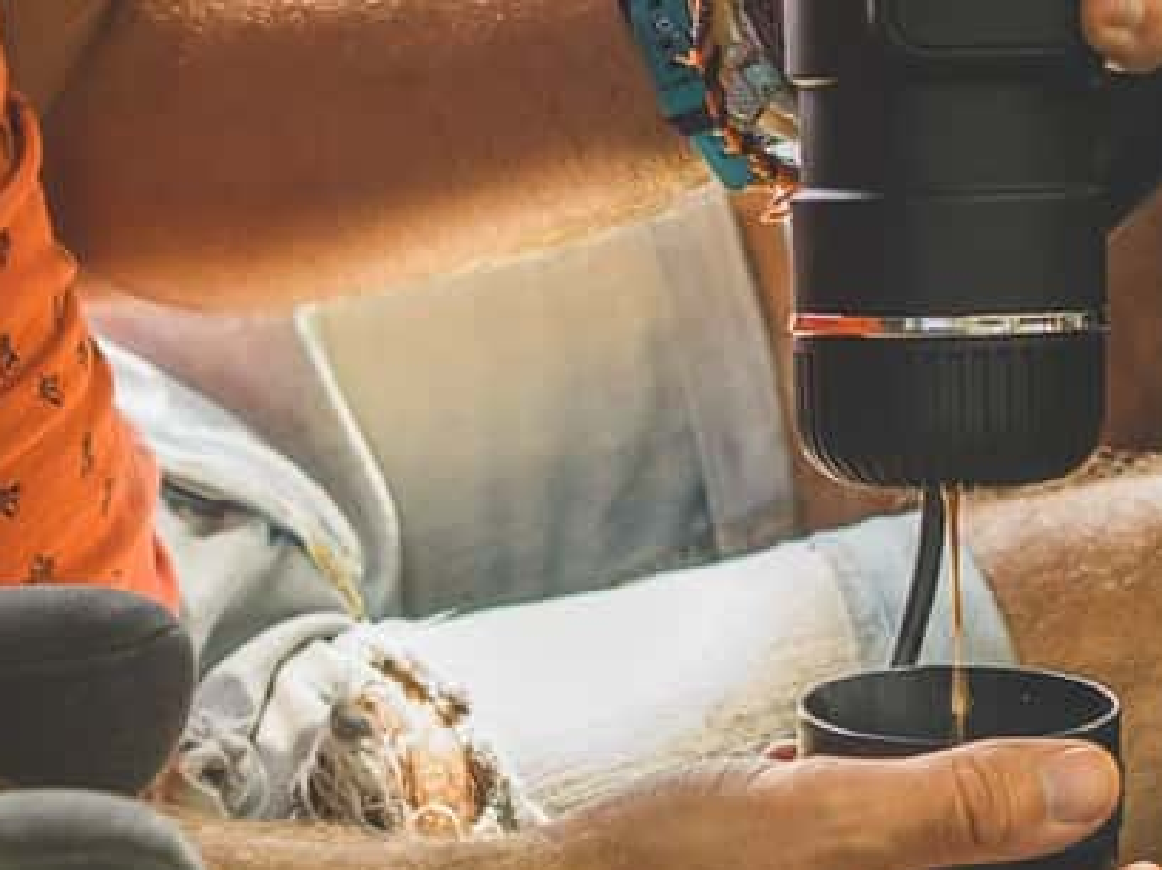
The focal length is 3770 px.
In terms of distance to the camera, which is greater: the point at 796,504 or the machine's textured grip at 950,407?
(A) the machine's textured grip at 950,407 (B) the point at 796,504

B

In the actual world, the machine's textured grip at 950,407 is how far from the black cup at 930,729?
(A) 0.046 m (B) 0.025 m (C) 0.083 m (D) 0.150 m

C

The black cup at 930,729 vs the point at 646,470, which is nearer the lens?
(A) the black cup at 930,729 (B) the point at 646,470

A

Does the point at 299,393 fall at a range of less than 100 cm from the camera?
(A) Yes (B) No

B

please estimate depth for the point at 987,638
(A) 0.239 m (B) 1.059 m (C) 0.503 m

B

